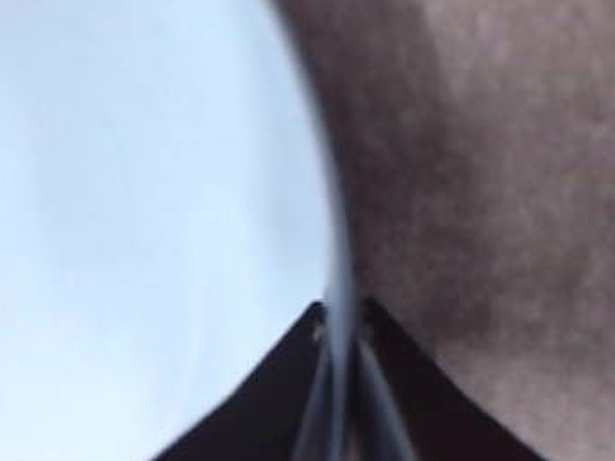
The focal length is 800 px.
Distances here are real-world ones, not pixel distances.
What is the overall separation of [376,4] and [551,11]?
0.03 m

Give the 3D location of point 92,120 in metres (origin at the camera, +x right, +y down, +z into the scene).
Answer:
(-0.043, -0.022, 0.162)

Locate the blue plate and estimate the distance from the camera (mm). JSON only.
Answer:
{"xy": [29, 152], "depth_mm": 168}

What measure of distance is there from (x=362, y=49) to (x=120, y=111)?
5.0 centimetres

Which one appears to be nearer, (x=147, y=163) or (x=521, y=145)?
(x=521, y=145)

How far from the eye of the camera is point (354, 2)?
14.4 centimetres

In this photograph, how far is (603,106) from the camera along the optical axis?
0.421 ft

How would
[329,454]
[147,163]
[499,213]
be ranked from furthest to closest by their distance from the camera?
[147,163], [499,213], [329,454]

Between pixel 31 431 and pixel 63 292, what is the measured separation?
0.101ft

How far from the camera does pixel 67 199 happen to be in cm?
16.7

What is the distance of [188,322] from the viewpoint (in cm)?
15.9

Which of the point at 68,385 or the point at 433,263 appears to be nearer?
the point at 433,263

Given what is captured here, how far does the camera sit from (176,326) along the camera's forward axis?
160 mm

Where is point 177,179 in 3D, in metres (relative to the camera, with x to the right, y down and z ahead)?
(-0.025, -0.010, 0.156)

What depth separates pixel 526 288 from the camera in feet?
0.45

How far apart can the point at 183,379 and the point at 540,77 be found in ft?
0.29

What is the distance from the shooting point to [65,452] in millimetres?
173

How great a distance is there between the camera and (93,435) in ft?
0.56
